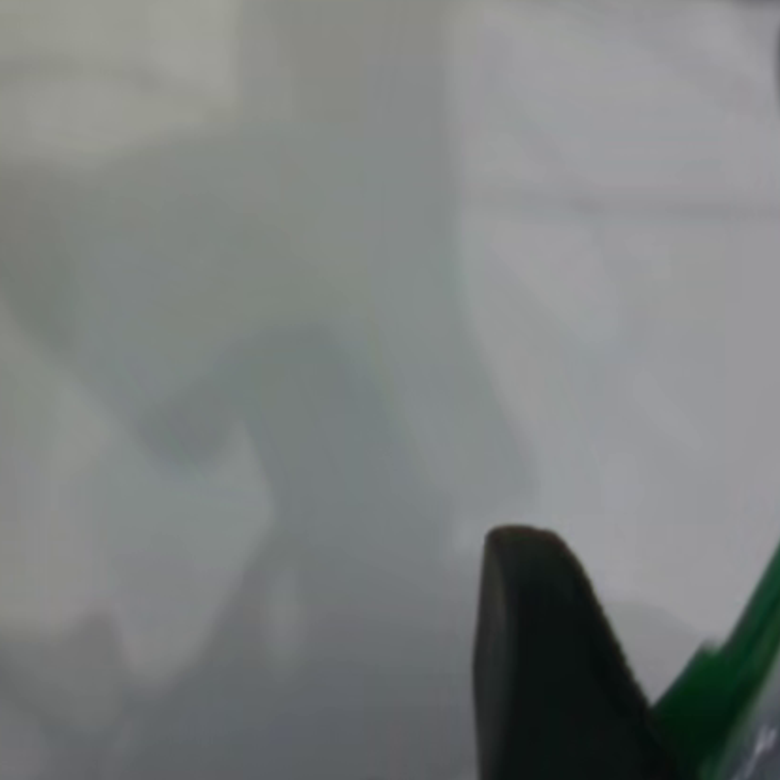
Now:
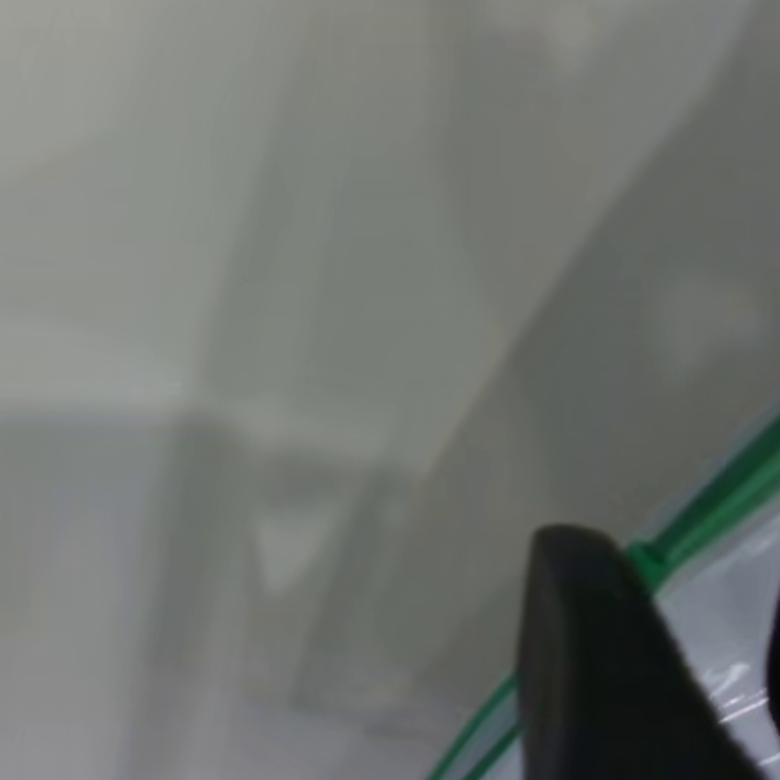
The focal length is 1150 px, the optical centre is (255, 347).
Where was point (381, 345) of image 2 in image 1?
out of view
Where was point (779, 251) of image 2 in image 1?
out of view
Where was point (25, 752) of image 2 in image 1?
out of view
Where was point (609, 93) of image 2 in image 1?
out of view
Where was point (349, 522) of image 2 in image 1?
out of view
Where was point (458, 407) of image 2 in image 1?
out of view
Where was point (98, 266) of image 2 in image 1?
out of view
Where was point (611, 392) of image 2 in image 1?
out of view
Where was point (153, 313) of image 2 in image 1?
out of view
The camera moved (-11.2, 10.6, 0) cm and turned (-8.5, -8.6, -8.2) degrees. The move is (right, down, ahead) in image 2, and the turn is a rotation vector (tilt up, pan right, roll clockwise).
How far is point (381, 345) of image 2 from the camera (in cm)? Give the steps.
Same point in image 1: out of view, so can't triangulate
Estimated depth ≈ 22.7 cm
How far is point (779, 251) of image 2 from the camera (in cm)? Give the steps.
Same point in image 1: out of view, so can't triangulate
Estimated depth ≈ 24.3 cm
